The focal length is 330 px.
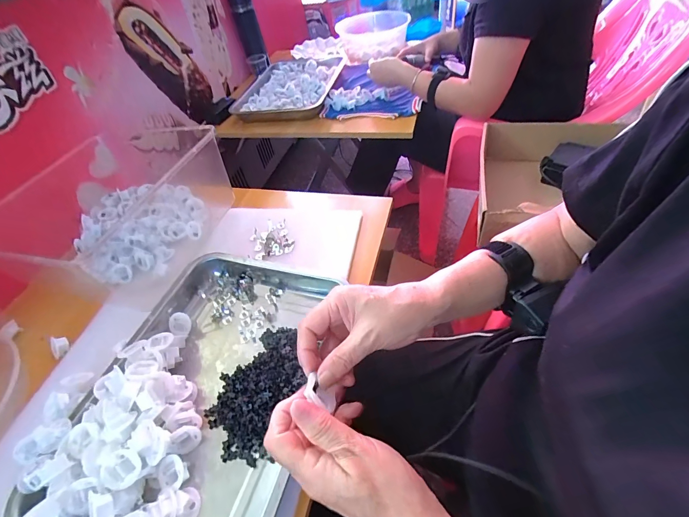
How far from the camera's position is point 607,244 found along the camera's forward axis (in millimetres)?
234

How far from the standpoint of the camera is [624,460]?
6.81 inches

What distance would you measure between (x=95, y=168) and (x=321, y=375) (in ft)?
2.34

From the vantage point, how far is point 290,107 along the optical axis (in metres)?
0.82

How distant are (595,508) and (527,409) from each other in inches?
6.03

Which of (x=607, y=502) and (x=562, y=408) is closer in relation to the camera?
(x=607, y=502)

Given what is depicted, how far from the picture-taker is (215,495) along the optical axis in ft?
1.12

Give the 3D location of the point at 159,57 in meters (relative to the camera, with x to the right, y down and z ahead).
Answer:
(-0.439, -0.476, 0.773)

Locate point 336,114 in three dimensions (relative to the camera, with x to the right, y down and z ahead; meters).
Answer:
(-0.020, -0.360, 0.815)

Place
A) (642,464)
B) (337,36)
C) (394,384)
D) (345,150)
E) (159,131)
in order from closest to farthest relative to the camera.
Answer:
(642,464)
(394,384)
(159,131)
(337,36)
(345,150)

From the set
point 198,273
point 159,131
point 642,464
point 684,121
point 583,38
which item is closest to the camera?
point 642,464

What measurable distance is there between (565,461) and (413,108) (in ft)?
2.50

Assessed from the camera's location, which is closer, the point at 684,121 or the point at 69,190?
the point at 684,121

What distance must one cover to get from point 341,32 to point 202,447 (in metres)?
1.07

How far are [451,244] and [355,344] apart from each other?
96.6cm

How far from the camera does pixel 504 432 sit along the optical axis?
36.5 cm

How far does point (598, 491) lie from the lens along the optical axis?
0.590 feet

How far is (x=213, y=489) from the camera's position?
34.6 cm

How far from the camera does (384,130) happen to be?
0.77 m

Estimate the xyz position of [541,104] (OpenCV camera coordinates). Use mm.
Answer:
(443, -346, 732)

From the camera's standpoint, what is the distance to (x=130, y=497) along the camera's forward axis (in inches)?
12.71

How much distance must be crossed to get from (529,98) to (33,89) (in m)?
0.96
